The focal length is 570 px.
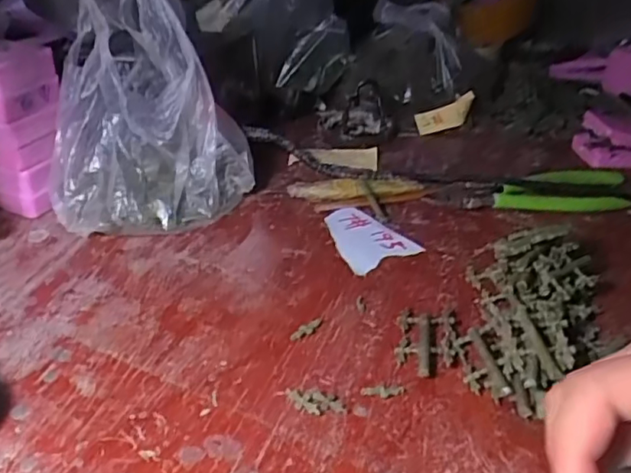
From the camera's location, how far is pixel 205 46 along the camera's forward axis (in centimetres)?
51.1

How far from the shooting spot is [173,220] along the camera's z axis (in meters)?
0.392

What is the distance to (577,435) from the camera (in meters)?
0.206

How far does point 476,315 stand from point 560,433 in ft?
0.415

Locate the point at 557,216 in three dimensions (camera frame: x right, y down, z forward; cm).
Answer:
(17.6, -1.5, 43.6)

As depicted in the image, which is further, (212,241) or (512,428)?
(212,241)

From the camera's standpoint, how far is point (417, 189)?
0.451 meters

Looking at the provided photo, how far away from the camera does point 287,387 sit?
0.917 ft

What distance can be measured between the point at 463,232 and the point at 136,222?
226 millimetres

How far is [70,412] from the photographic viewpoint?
0.849ft

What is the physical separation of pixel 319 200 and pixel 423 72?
23.6 centimetres

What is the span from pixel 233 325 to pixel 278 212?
0.435 feet

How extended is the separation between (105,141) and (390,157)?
24.9cm

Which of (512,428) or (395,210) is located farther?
(395,210)

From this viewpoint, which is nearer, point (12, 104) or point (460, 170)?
point (12, 104)

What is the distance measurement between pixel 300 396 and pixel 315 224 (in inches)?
6.54

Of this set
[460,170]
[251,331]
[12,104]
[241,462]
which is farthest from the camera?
[460,170]

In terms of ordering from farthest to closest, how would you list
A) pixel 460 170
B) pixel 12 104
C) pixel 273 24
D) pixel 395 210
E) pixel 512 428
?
pixel 273 24 > pixel 460 170 > pixel 395 210 > pixel 12 104 > pixel 512 428

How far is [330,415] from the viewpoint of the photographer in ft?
0.876

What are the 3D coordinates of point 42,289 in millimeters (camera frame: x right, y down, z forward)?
(-165, 32, 334)

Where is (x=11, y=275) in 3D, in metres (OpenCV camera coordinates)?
(-0.189, 0.024, 0.342)

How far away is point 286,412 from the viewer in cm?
26.7

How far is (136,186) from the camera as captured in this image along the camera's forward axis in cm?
38.0
